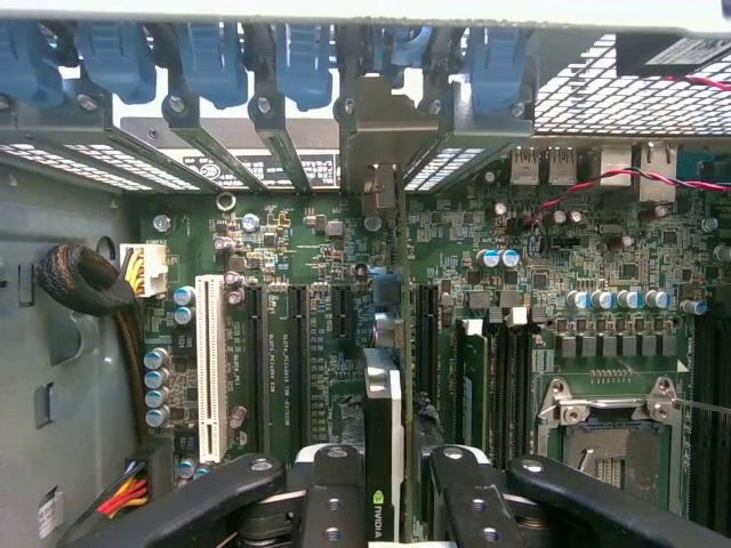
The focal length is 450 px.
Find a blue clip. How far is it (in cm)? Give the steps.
Pixel: (206, 57)
Edges: (183, 69), (241, 60)
Apparent size = sqrt((241 - 183)^2 + (69 - 60)^2) = 59 px
True size ≈ 1.2 cm
Distance from the camera = focal length * true size / apparent size = 450 * 1.2 / 59 = 9.2 cm
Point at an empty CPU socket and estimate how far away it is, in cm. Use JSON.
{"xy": [604, 424], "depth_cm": 22.5}
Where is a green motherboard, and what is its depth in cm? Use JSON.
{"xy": [297, 239], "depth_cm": 21.5}
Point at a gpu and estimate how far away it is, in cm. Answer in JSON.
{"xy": [384, 427], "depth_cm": 13.1}
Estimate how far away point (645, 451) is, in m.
0.227
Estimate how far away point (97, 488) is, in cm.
18.5
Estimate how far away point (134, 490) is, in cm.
18.7
